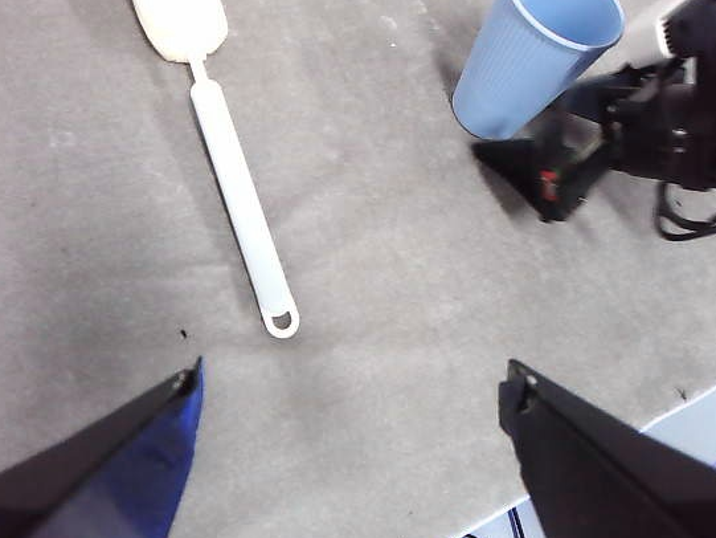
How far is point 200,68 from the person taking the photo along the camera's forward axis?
0.375 metres

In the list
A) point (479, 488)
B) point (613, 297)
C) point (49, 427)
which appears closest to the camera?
point (49, 427)

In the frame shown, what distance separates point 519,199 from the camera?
0.433 meters

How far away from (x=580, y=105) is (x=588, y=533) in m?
0.347

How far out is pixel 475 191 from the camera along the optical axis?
42.6cm

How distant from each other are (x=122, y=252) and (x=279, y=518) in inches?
6.47

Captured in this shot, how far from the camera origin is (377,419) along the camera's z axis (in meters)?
0.333

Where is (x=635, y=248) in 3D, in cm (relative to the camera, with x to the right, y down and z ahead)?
(20.4, -1.5, 44.5)

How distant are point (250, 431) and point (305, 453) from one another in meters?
0.031

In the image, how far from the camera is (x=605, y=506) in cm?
9.1

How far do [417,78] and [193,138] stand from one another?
0.181m

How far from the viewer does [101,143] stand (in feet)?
1.173

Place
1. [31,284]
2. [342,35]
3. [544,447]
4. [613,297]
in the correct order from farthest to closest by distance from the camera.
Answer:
1. [342,35]
2. [613,297]
3. [31,284]
4. [544,447]

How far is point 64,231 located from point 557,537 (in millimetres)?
302

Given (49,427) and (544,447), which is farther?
(49,427)

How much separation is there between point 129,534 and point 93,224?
0.886 feet

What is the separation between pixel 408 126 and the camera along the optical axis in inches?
17.09

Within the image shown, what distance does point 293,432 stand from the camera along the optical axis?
31.7cm

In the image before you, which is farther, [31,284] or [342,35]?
[342,35]

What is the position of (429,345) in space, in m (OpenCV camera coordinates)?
(0.043, 0.046, 0.362)

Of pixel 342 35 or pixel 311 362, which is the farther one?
pixel 342 35

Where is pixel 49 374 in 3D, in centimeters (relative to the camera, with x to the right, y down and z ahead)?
(-15.0, 5.1, 29.5)

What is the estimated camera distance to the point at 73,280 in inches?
12.50
